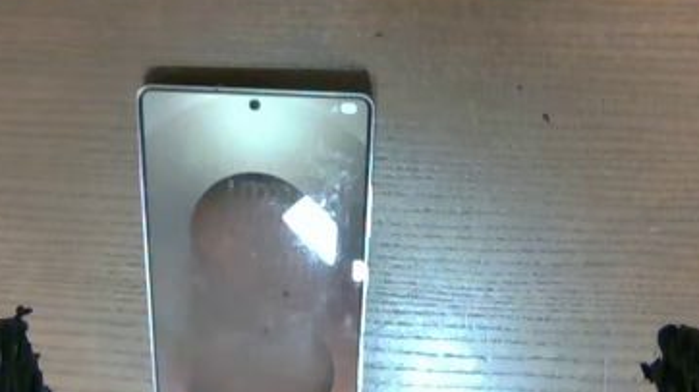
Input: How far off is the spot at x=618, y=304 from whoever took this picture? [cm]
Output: 24.2 cm
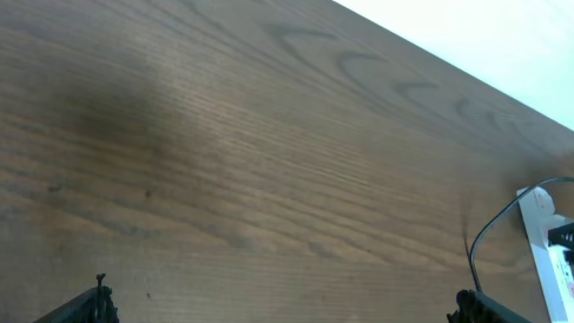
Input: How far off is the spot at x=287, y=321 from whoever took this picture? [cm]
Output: 31.4 cm
